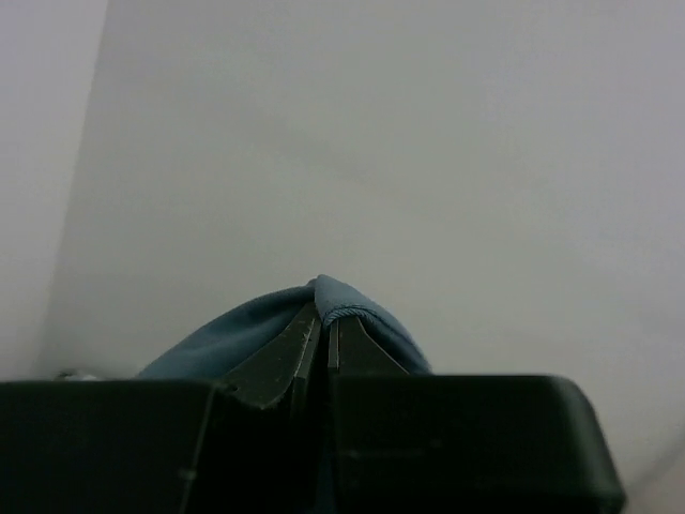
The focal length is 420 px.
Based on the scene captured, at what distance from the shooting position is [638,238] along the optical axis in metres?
0.598

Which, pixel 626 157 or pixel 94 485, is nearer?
pixel 94 485

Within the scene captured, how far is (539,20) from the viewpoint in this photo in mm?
503

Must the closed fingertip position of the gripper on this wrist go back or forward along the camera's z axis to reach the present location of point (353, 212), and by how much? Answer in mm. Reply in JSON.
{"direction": "forward", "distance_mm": 442}

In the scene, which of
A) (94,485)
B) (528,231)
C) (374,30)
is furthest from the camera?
(528,231)

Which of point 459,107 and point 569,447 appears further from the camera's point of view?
point 459,107

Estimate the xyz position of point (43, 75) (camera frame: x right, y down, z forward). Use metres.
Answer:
(-0.343, -0.210, 0.479)

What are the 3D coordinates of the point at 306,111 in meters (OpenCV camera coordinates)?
(-0.046, -0.191, 0.546)

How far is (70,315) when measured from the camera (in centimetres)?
66.4

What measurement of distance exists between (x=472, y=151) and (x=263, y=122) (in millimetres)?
280

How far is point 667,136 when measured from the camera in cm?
54.5

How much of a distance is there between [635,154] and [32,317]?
917 mm

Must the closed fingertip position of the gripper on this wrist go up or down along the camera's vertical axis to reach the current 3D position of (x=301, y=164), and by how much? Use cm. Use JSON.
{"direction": "up", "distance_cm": 14.4}

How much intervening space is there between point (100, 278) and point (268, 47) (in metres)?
0.424

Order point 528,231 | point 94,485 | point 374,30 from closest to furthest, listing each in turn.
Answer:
point 94,485
point 374,30
point 528,231

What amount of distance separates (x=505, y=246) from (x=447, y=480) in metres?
0.622

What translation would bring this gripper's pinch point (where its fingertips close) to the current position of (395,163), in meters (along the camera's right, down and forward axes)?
(0.078, -0.144, 0.416)

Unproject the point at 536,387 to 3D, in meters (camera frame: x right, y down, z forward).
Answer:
(0.016, 0.011, 0.034)

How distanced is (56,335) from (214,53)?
0.516 m

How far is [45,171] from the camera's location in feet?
1.783

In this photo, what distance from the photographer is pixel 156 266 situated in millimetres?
630

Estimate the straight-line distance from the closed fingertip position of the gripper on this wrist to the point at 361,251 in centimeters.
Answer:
46.5

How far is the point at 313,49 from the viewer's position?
52.9 centimetres

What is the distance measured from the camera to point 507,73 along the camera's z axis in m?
0.523

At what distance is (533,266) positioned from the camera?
0.617 m

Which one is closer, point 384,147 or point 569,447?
point 569,447

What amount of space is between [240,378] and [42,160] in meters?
0.599
